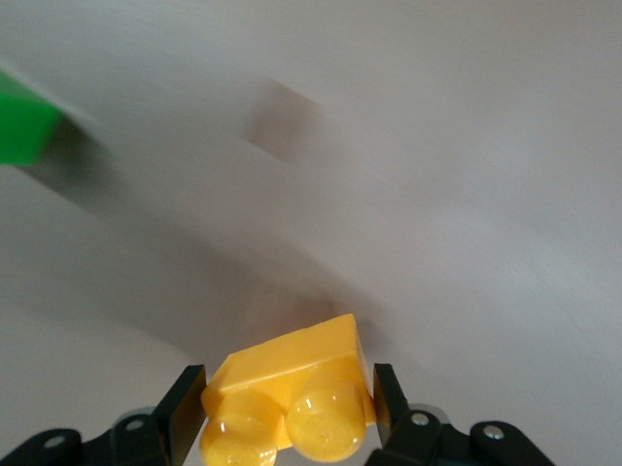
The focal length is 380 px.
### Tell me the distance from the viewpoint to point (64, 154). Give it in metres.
0.179 metres.

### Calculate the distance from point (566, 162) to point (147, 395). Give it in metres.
About 0.243 metres apart.

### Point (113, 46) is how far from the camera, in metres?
0.169 metres or so.

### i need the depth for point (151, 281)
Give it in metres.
Estimated at 0.189 metres.

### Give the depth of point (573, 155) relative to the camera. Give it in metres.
The camera is 0.178 metres from point (573, 155).

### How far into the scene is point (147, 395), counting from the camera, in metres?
It's about 0.201 metres away.

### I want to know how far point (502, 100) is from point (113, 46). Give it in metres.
The distance is about 0.180 metres.

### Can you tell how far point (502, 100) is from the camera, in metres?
About 0.173 metres.

